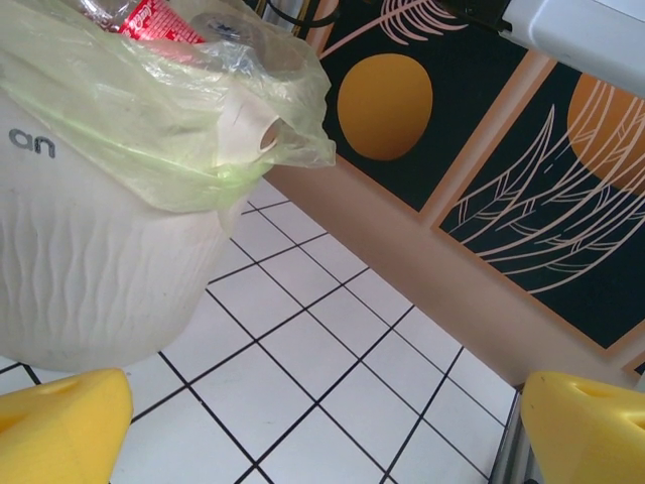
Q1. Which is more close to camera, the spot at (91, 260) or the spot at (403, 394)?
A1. The spot at (91, 260), by the look of it.

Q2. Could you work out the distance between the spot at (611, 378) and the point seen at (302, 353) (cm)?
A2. Straight line: 48.3 centimetres.

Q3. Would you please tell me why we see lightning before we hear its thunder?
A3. Light travels much faster through air than sound does, so the flash reaches us first.

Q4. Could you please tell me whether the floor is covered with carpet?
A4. No, the floor has white tiles with dark lines between them.

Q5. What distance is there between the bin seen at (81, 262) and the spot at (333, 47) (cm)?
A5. Somewhere around 59.9 centimetres.

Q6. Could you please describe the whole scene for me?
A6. A white bin with a thin, pale green bag over its rim stands on a white tiled floor with dark grout lines. Behind it is a dark panel decorated with orange round shapes and pale leaf outlines. Two yellow gripper fingers show at the bottom corners of the view.

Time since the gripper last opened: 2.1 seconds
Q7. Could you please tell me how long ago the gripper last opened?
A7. 2.1 seconds ago

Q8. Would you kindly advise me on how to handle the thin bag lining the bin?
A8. Gather its edges gently and lift slowly so that the thin plastic doesn't tear.

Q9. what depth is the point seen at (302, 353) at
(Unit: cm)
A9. About 48.6 centimetres from the camera.

